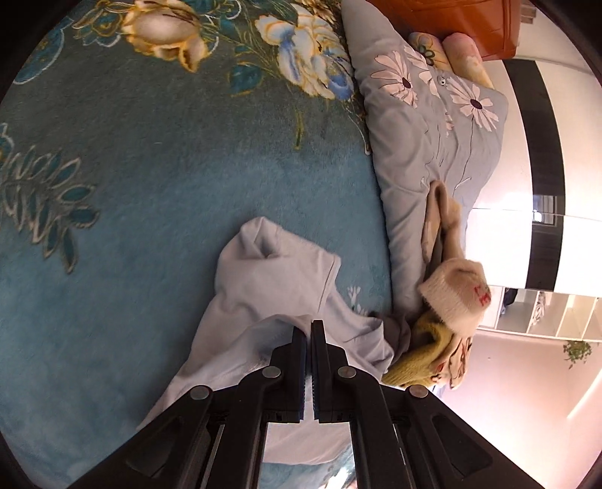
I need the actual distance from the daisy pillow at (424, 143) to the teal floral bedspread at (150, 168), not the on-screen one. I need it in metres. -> 0.405 metres.
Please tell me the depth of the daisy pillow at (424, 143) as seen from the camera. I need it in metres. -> 0.325 metres.
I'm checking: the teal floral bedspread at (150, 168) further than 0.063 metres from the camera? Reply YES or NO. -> YES.
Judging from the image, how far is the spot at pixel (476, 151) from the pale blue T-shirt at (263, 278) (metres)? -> 0.813 metres.
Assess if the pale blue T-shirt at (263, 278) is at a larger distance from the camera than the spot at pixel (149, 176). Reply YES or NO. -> YES.
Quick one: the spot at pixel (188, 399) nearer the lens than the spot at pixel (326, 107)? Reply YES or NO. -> YES.
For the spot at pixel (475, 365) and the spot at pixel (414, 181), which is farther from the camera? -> The spot at pixel (475, 365).
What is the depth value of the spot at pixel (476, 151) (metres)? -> 0.544 metres.
